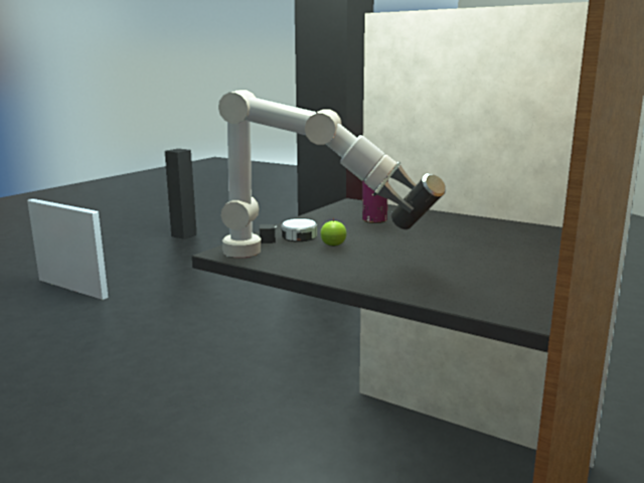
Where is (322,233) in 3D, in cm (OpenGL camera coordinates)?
(0.1, 1.7, -134.9)

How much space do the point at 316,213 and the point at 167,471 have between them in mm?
876

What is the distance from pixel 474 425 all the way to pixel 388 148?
0.936 metres

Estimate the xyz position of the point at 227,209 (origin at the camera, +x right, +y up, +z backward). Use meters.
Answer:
(-0.199, 0.067, -1.263)

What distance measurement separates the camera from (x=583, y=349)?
3.676 feet

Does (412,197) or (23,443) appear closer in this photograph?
(412,197)

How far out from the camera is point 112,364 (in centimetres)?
237.4

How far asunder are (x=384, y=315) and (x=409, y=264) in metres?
0.806

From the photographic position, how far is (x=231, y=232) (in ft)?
4.239

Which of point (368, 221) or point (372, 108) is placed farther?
point (372, 108)

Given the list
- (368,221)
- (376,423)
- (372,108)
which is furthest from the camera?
(376,423)

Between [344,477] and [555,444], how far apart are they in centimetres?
86.3

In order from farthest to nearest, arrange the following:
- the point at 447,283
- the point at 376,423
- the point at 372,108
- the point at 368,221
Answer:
the point at 376,423
the point at 372,108
the point at 368,221
the point at 447,283

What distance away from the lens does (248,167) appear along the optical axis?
125.3 cm

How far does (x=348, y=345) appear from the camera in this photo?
2.524 m

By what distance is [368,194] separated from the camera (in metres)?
1.537

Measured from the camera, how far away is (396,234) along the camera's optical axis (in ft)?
4.772

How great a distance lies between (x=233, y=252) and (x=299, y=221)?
0.725ft

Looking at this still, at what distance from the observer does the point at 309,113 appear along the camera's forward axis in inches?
47.22

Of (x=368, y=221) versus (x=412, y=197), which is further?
(x=368, y=221)

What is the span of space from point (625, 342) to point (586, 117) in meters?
2.059

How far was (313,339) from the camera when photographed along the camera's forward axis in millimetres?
2581

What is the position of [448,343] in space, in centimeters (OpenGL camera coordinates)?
(40.6, -32.8, -191.8)
